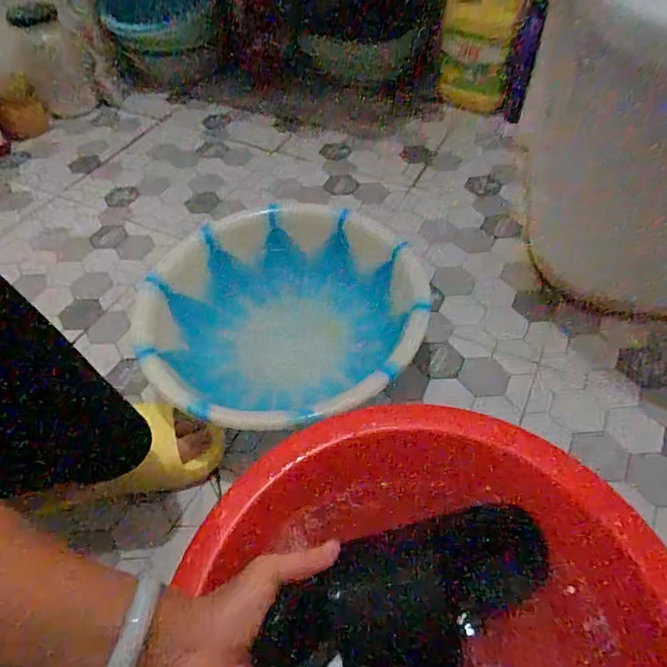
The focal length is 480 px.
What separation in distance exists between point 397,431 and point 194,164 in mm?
756

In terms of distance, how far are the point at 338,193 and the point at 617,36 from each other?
52.1 cm

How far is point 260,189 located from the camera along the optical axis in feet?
3.003

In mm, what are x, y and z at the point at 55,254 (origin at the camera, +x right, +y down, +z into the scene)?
(-473, -135, 820)

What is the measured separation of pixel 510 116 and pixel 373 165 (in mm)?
313

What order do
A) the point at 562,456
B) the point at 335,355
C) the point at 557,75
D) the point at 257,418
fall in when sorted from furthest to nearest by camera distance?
the point at 557,75
the point at 335,355
the point at 257,418
the point at 562,456

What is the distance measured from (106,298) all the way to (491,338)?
0.588 meters

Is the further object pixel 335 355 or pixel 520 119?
pixel 520 119

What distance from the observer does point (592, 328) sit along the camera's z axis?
672 millimetres

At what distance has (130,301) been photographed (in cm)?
75.0

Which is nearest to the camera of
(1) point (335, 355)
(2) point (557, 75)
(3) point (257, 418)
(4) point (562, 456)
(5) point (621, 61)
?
(4) point (562, 456)

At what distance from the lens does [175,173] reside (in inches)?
38.02

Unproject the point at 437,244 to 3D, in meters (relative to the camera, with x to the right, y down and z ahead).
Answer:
(0.171, -0.147, 0.793)

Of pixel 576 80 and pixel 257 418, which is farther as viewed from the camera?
pixel 576 80

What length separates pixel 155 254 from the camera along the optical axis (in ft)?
2.631

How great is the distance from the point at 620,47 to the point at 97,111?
101.1 cm

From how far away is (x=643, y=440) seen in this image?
0.554 m

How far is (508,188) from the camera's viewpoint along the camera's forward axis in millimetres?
882

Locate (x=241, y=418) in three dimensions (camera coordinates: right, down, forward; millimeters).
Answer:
(-93, 86, 485)

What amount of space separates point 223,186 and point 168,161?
17.1 centimetres

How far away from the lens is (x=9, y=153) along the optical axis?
102.0 centimetres

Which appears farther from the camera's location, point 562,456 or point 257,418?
point 257,418

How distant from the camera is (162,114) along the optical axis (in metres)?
1.047
